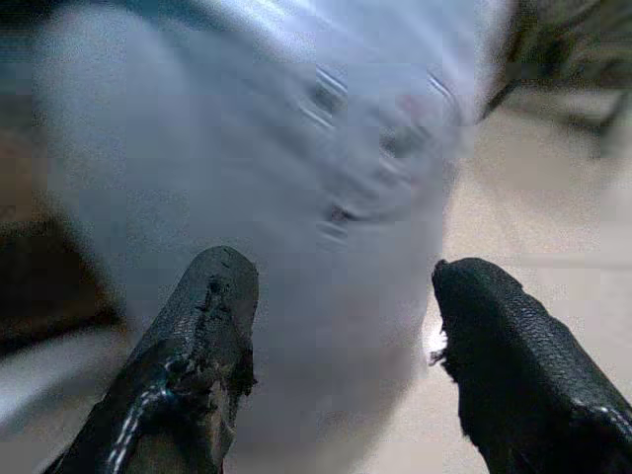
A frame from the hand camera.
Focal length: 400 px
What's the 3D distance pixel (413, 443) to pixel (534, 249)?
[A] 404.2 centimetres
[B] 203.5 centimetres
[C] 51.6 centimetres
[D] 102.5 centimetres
[C] 51.6 centimetres

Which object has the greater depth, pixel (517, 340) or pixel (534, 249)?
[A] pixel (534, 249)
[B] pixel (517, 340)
[A] pixel (534, 249)

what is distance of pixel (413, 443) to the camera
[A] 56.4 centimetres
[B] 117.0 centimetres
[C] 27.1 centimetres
[A] 56.4 centimetres

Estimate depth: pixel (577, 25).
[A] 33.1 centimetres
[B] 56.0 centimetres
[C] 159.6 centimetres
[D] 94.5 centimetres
[D] 94.5 centimetres

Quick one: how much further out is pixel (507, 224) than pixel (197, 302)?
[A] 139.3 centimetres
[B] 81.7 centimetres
[B] 81.7 centimetres

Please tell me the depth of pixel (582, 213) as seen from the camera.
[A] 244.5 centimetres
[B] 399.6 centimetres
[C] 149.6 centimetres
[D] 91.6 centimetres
[D] 91.6 centimetres

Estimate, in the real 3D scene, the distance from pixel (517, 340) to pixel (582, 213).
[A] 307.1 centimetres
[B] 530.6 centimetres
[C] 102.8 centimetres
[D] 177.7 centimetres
[C] 102.8 centimetres

